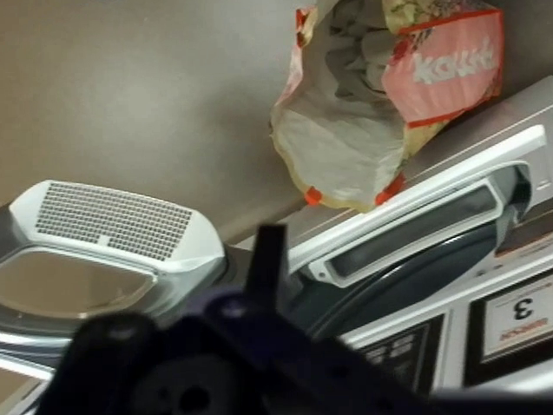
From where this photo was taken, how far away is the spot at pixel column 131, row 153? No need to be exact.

Around 1.9 meters

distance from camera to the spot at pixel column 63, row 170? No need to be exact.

Around 2.0 meters

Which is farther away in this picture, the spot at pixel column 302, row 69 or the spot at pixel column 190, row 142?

The spot at pixel column 190, row 142

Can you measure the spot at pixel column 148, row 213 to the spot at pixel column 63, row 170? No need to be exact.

Around 0.7 meters

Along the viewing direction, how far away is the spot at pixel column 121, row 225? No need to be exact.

Around 1.4 meters

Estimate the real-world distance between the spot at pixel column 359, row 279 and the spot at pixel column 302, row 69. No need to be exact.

Around 0.5 meters

